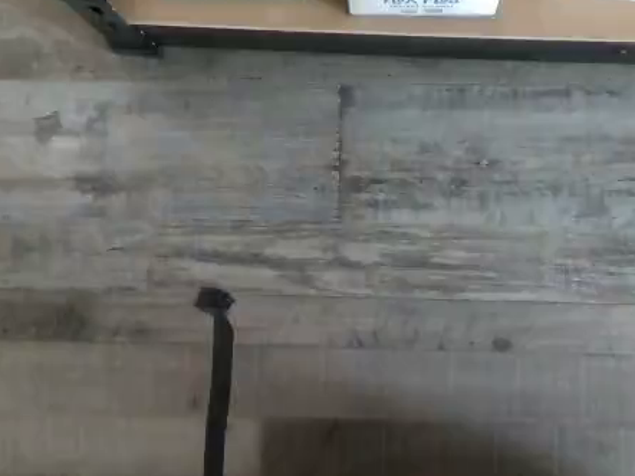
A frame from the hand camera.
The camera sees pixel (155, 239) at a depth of 837 mm.
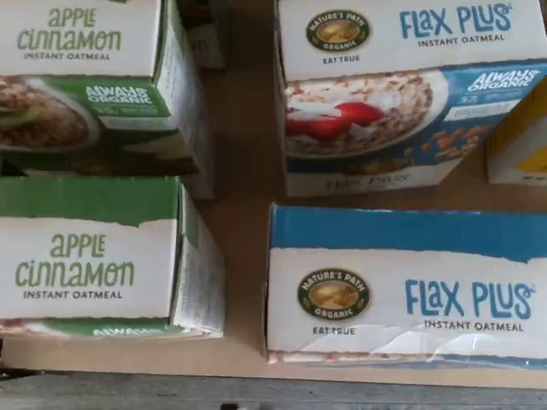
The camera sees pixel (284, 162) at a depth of 348 mm.
